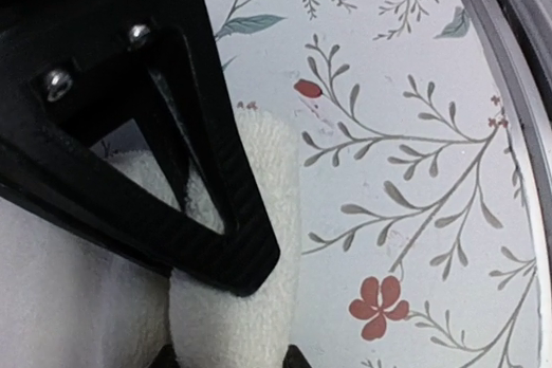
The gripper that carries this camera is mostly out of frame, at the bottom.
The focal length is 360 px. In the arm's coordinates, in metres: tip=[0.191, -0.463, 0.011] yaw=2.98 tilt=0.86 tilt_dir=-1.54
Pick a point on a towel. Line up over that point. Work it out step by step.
Towel: at (34, 330)
Going straight down, the gripper lands at: (230, 360)
Gap right in the image ≈ -0.077 m
Gap up in the image ≈ 0.003 m
Image right, in the arm's axes = (cos(yaw), sin(yaw)) = (cos(2.98), sin(2.98)) = (-0.987, 0.161)
Image up, in the arm's axes = (-sin(yaw), cos(yaw)) = (-0.161, -0.987)
Move = gap right × image right + gap up × image up = -0.077 × (-0.987, 0.161) + 0.003 × (-0.161, -0.987) = (0.076, -0.015) m
Target = tip + move = (0.191, -0.463) + (0.076, -0.015) = (0.267, -0.478) m
Length of the move = √(0.076² + (-0.015)²) = 0.077 m
Lined up to begin with (within 0.02 m)? 0.077 ≥ 0.02, so no
